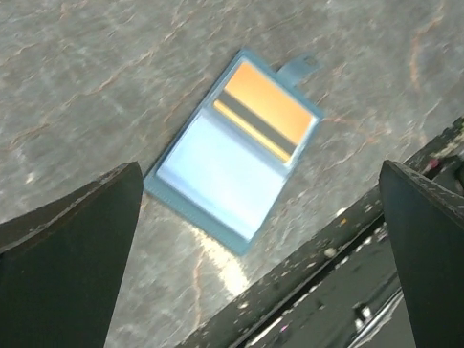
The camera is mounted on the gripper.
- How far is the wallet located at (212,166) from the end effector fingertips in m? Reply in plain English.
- Distance from the fingertips to the wallet located at (212,166): 0.196 metres.
